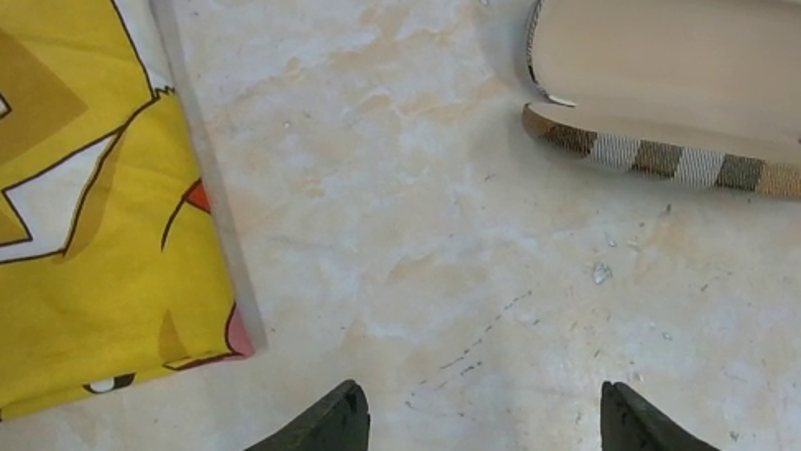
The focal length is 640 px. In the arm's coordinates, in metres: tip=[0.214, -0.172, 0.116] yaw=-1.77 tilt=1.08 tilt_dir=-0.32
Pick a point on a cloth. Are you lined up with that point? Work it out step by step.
Cloth: pixel (89, 287)
Spot straight below the gripper: (432, 418)
Gap right in the image ≈ -0.117 m
Gap up in the image ≈ 0.041 m
Image right, in the arm's axes = (cos(yaw), sin(yaw)) = (cos(-1.77), sin(-1.77)) = (-0.198, -0.980)
Image up, in the arm's axes = (-sin(yaw), cos(yaw)) = (0.980, -0.198)
Move = gap right * image right + gap up * image up = -0.117 * (-0.198, -0.980) + 0.041 * (0.980, -0.198) = (0.063, 0.107) m
Goal = tip + move = (0.214, -0.172) + (0.063, 0.107) = (0.277, -0.065) m
Length of the move = sqrt(0.063^2 + 0.107^2) = 0.124 m
Lined up (within 0.02 m)? 0.124 >= 0.02, so no
